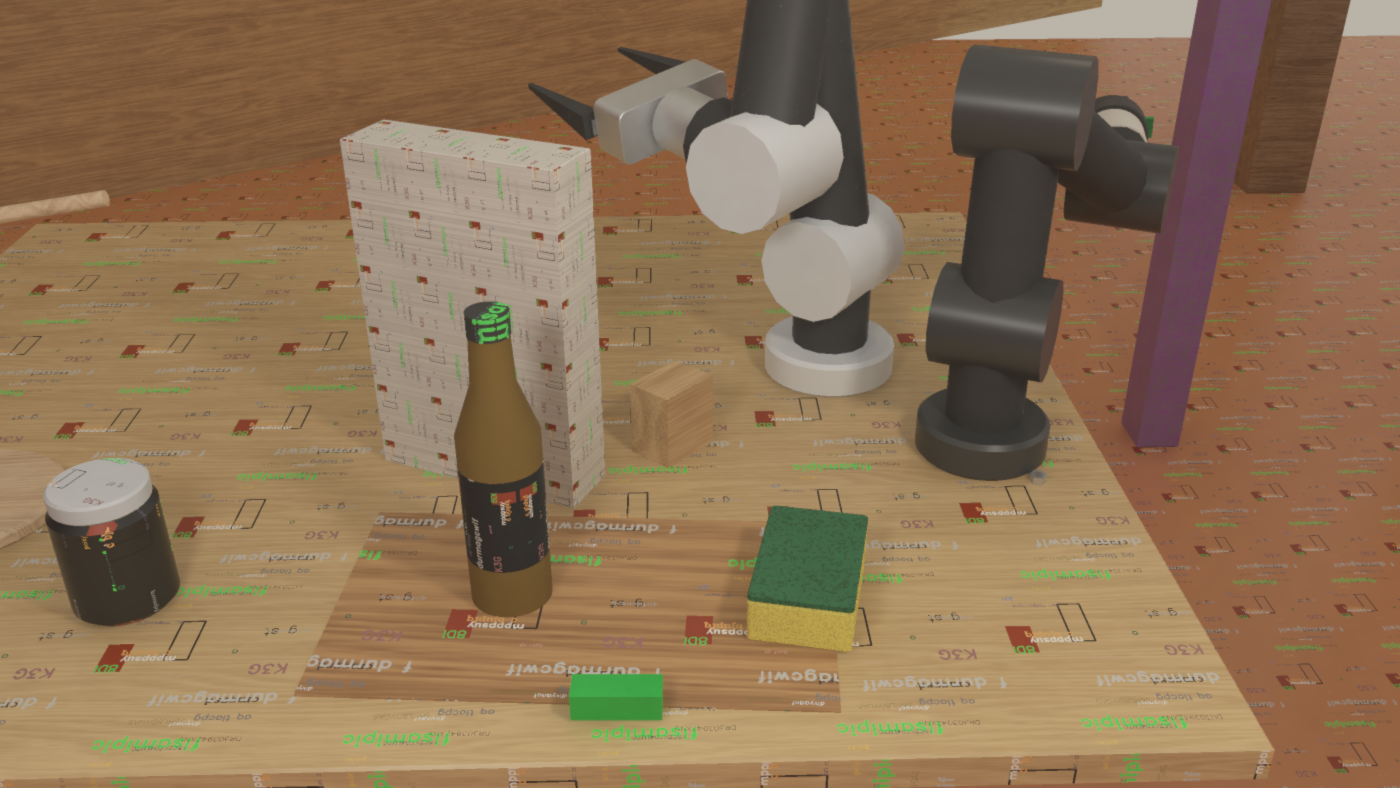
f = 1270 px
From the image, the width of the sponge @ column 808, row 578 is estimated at 7.5 centimeters.
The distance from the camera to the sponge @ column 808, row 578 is 89.5 centimeters.
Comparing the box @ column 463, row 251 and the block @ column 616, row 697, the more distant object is the box.
